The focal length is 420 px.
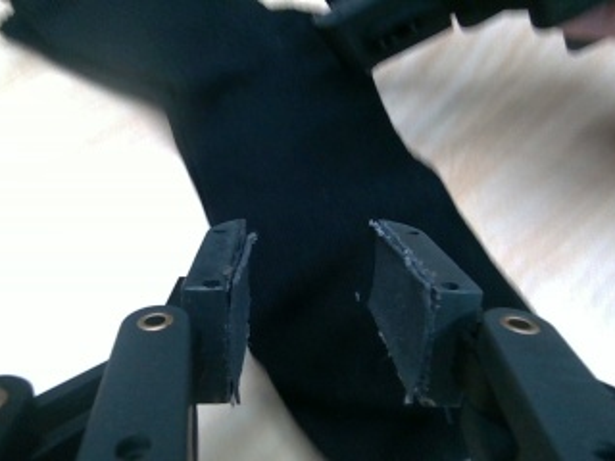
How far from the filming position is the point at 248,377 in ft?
0.349

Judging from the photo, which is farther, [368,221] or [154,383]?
[368,221]

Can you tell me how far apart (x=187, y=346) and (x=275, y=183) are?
0.327 feet

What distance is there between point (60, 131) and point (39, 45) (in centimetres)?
5.7

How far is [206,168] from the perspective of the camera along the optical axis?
157mm

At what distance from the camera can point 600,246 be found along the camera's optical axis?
159mm

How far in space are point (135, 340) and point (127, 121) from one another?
0.424ft

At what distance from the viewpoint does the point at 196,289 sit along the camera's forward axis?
7.0 cm

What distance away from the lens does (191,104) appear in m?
0.172

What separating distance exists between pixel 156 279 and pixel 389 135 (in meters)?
0.108

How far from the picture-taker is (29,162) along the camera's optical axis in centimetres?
15.0

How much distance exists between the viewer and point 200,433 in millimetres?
115

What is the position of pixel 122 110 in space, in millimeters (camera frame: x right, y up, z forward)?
(-77, 50, 167)

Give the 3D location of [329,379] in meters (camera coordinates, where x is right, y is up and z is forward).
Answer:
(0.005, -0.038, 0.107)

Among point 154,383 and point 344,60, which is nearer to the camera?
point 154,383

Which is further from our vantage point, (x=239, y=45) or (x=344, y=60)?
(x=239, y=45)

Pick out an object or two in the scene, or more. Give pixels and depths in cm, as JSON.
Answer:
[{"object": "sock", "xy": [296, 145], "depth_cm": 16.6}]

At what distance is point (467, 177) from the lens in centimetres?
16.9
